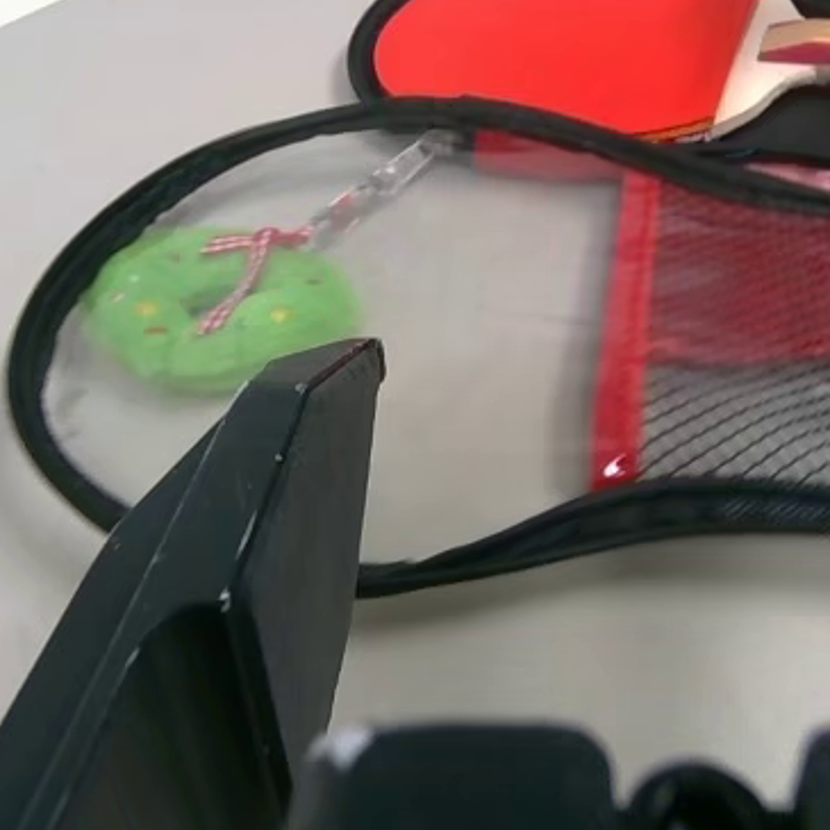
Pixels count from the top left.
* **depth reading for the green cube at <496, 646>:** can't see any green cube
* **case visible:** true
